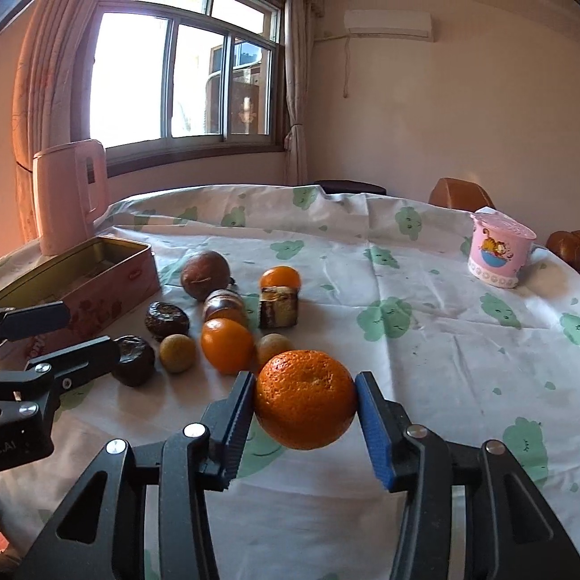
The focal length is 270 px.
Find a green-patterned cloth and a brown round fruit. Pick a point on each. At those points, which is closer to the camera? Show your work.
Green-patterned cloth: at (456, 357), depth ≈ 19.4 cm
Brown round fruit: at (205, 275), depth ≈ 22.4 cm
Depths: 19.4 < 22.4
Closer to the camera: green-patterned cloth
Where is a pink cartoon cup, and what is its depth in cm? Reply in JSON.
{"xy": [500, 254], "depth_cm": 28.4}
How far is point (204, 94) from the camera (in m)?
1.32
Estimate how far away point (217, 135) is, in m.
1.54
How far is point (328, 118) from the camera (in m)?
2.09
